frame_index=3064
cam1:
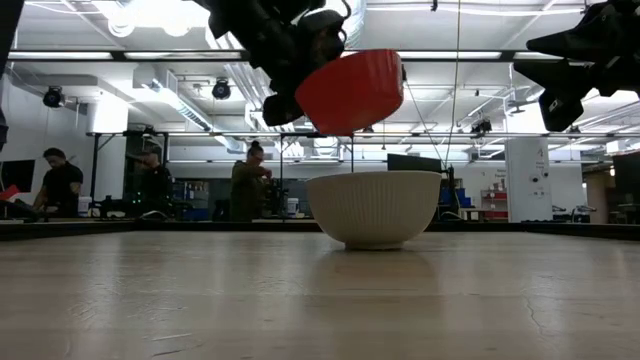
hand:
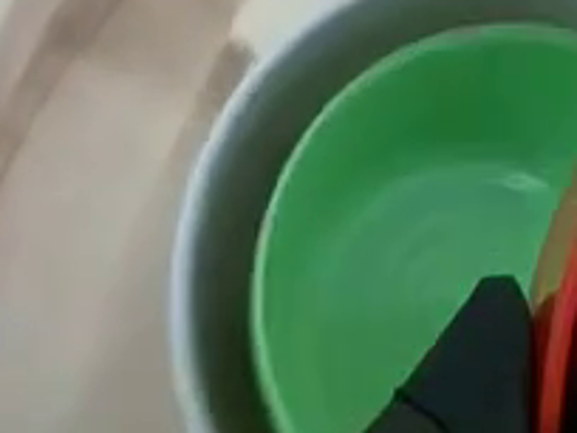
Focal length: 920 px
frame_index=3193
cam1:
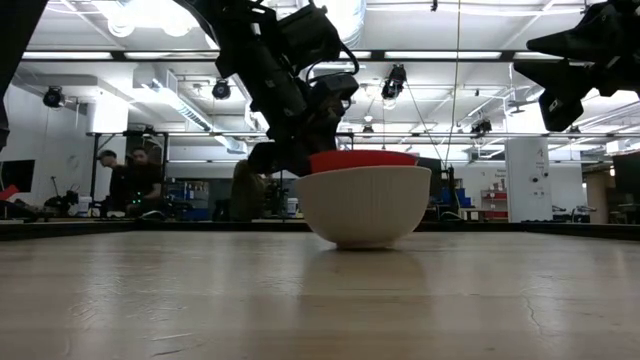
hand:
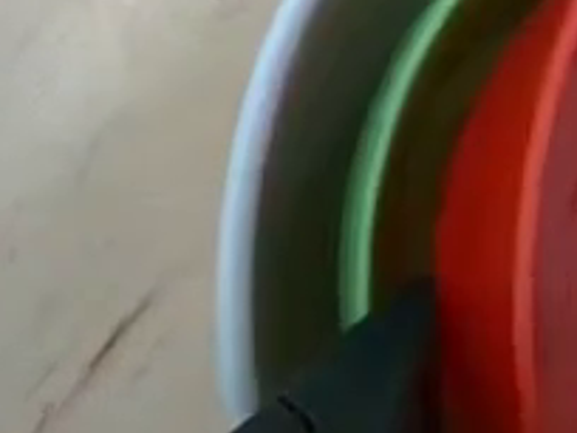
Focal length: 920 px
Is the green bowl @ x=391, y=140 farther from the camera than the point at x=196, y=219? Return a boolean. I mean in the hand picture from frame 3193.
False
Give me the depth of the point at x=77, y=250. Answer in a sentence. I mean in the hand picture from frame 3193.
That's 6.3 inches.
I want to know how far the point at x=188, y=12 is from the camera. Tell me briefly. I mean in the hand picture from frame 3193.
Looks like 6.5 inches.
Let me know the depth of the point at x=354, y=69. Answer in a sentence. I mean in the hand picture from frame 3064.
That's 7.8 inches.
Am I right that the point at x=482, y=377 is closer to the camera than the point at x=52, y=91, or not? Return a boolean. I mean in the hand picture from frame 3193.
True
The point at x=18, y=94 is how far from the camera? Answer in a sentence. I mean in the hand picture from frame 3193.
It's 6.3 inches away.
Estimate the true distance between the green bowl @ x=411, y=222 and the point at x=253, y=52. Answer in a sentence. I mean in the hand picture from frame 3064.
It comes to 2.7 inches.
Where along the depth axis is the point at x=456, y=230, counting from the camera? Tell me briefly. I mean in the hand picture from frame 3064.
Depth: 9.4 inches.
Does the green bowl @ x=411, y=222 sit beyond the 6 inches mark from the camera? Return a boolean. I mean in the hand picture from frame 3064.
True
